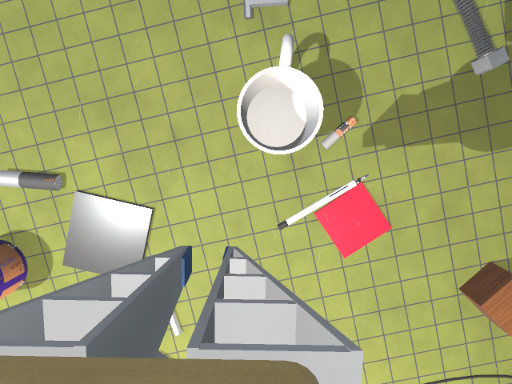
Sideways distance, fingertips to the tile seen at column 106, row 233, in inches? left 6.0 in
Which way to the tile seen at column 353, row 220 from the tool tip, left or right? right
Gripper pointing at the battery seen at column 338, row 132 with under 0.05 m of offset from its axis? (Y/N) N
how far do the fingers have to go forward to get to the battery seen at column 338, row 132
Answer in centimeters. 26.4 cm
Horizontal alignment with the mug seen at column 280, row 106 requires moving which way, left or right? right
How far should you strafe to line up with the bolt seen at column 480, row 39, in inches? right 9.8 in
